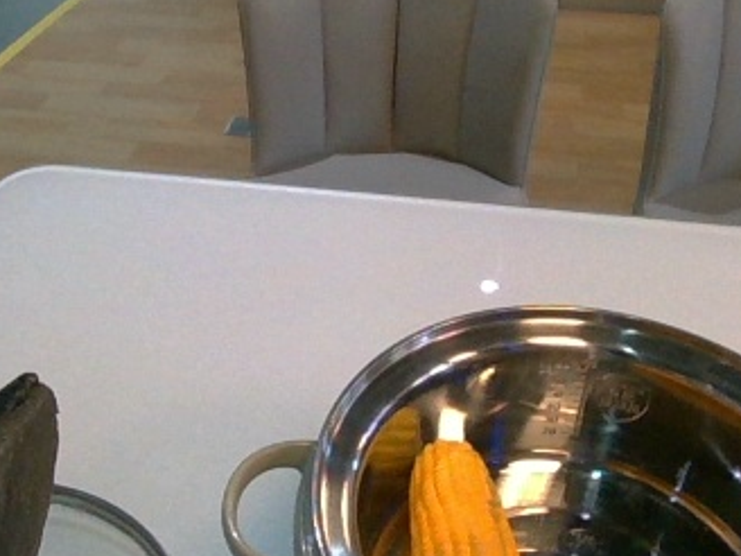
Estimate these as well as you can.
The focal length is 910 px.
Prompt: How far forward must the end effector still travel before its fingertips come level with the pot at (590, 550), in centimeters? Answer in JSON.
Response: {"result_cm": 22.9}

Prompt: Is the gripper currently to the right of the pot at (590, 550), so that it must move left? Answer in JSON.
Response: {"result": false}

